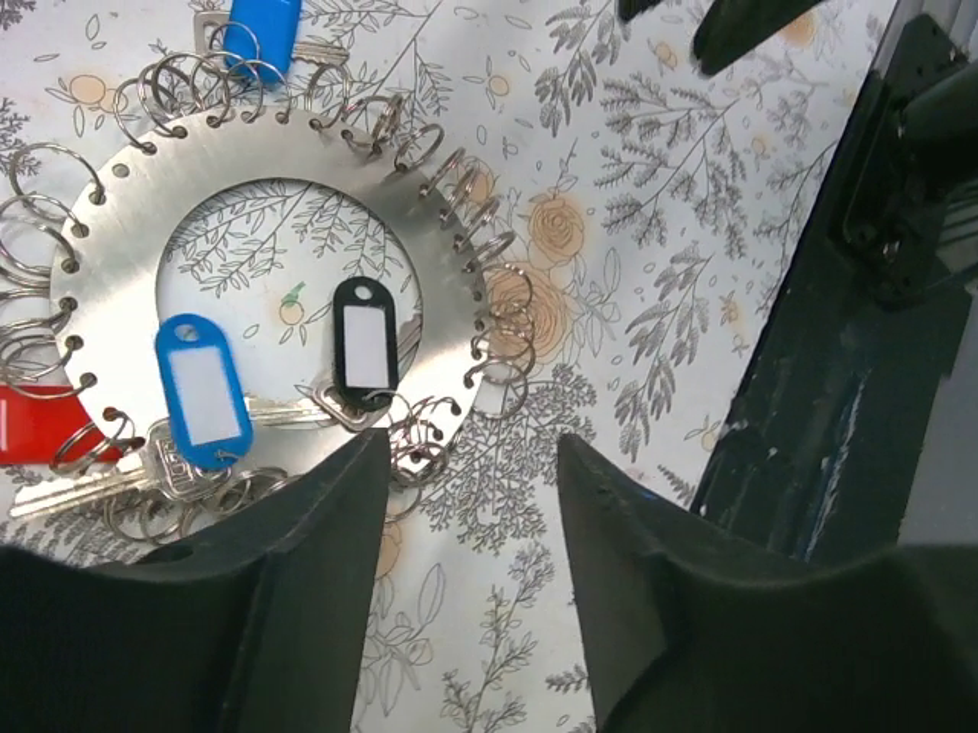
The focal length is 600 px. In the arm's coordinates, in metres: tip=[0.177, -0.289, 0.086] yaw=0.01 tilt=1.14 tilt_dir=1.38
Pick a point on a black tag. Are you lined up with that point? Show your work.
Black tag: pixel (364, 324)
Spot straight below the gripper: (398, 461)
Error right in the picture ≈ -0.016 m
Error up in the picture ≈ 0.047 m
Picture right, in the arm's axes = (cos(yaw), sin(yaw)) = (cos(0.01), sin(0.01)) = (1.000, 0.010)
Picture up, in the arm's axes = (-sin(yaw), cos(yaw)) = (-0.010, 1.000)
Move = error right × picture right + error up × picture up = -0.016 × (1.000, 0.010) + 0.047 × (-0.010, 1.000) = (-0.016, 0.047) m
Goal = tip + move = (0.177, -0.289) + (-0.016, 0.047) = (0.161, -0.242) m
Length of the move = √((-0.016)² + 0.047²) = 0.050 m
Lined up (within 0.02 m)? 0.050 ≥ 0.02, so no
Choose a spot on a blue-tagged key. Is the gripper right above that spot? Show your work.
Blue-tagged key: pixel (211, 431)
Spot straight below the gripper: (398, 461)
Error right in the picture ≈ -0.061 m
Error up in the picture ≈ 0.007 m
Picture right, in the arm's axes = (cos(yaw), sin(yaw)) = (cos(0.01), sin(0.01)) = (1.000, 0.010)
Picture up, in the arm's axes = (-sin(yaw), cos(yaw)) = (-0.010, 1.000)
Move = error right × picture right + error up × picture up = -0.061 × (1.000, 0.010) + 0.007 × (-0.010, 1.000) = (-0.061, 0.006) m
Goal = tip + move = (0.177, -0.289) + (-0.061, 0.006) = (0.116, -0.283) m
Length of the move = √((-0.061)² + 0.006²) = 0.061 m
Lined up (within 0.02 m)? 0.061 ≥ 0.02, so no
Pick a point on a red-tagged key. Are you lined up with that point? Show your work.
Red-tagged key: pixel (35, 426)
Spot straight below the gripper: (398, 461)
Error right in the picture ≈ -0.107 m
Error up in the picture ≈ 0.006 m
Picture right, in the arm's axes = (cos(yaw), sin(yaw)) = (cos(0.01), sin(0.01)) = (1.000, 0.010)
Picture up, in the arm's axes = (-sin(yaw), cos(yaw)) = (-0.010, 1.000)
Move = error right × picture right + error up × picture up = -0.107 × (1.000, 0.010) + 0.006 × (-0.010, 1.000) = (-0.107, 0.005) m
Goal = tip + move = (0.177, -0.289) + (-0.107, 0.005) = (0.070, -0.284) m
Length of the move = √((-0.107)² + 0.005²) = 0.107 m
Lined up (within 0.02 m)? 0.107 ≥ 0.02, so no
